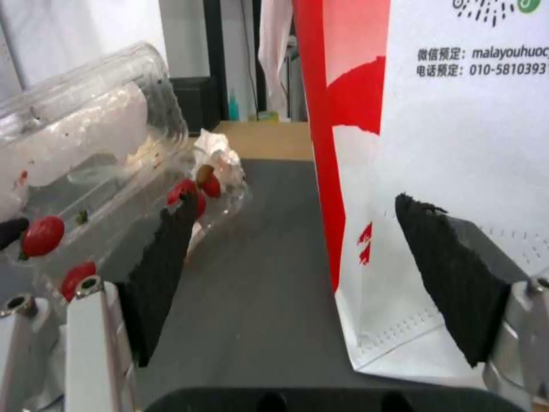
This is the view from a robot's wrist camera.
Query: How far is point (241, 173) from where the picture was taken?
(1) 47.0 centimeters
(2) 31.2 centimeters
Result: (1) 47.0 centimeters
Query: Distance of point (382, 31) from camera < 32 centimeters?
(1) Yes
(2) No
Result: (1) Yes
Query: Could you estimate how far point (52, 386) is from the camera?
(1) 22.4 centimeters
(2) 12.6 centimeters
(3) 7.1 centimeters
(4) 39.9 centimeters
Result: (3) 7.1 centimeters
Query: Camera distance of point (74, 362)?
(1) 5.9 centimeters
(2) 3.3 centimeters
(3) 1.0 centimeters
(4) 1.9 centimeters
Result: (1) 5.9 centimeters
